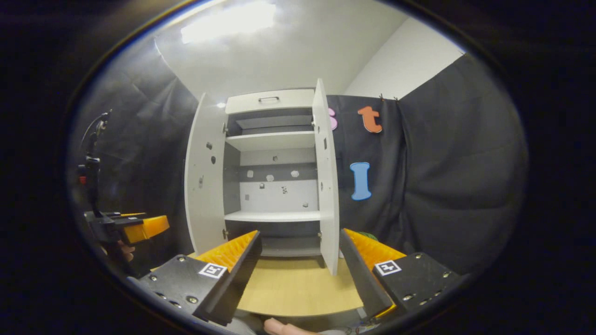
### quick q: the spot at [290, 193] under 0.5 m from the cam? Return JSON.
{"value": false}

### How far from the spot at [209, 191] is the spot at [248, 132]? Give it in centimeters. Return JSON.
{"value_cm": 58.0}

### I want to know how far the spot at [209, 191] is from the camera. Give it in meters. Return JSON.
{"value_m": 0.519}

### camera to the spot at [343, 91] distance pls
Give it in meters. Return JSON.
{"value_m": 2.581}

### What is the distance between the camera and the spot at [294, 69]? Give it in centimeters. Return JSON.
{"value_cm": 188.0}

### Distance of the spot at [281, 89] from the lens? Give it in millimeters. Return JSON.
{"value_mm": 752}

